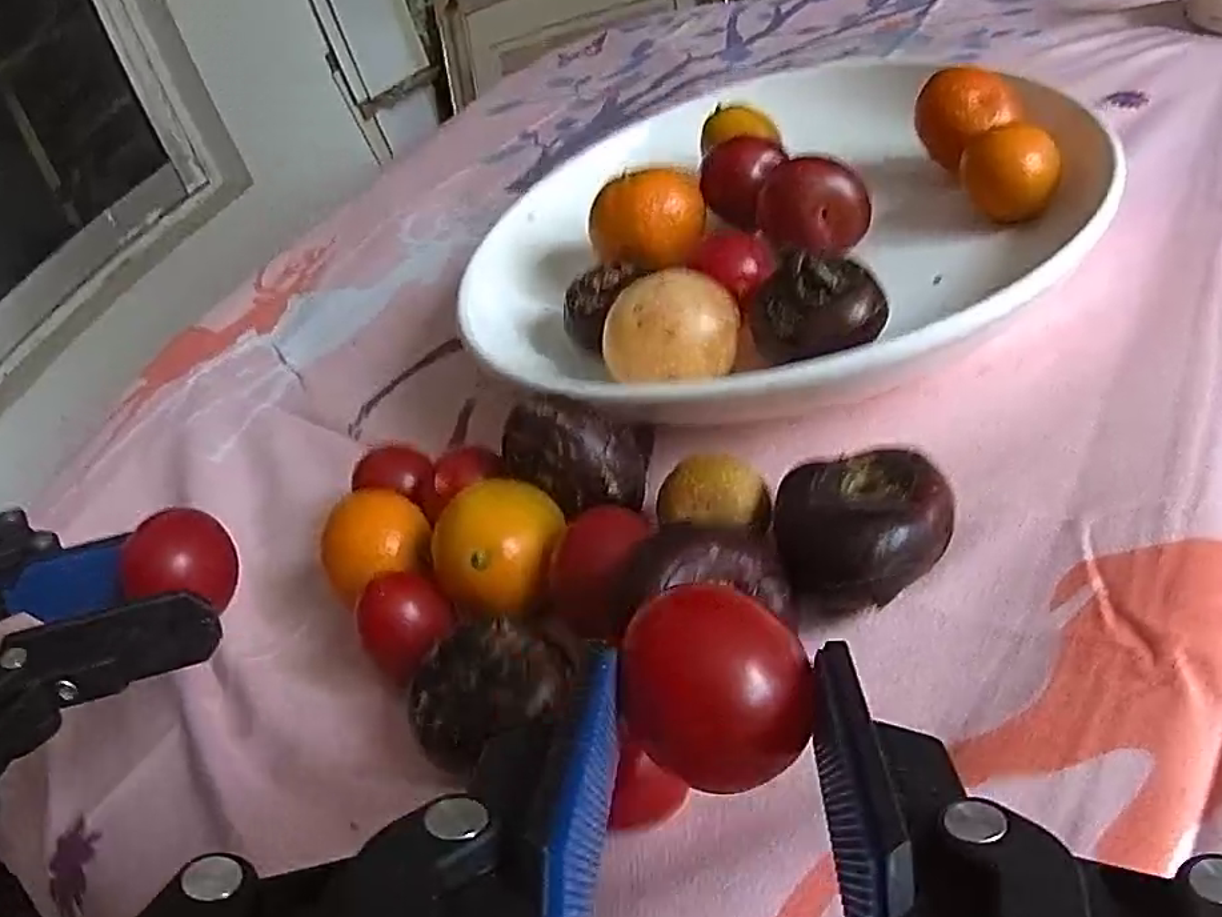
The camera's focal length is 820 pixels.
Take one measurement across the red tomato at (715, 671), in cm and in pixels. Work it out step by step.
Physical size ≈ 3.3 cm
Endpoints: (710, 582), (724, 795)
Size in pixels = √((724 - 710)² + (795 - 582)²) = 213 px
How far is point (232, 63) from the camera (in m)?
1.18
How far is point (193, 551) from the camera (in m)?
0.16
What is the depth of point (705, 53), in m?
0.61
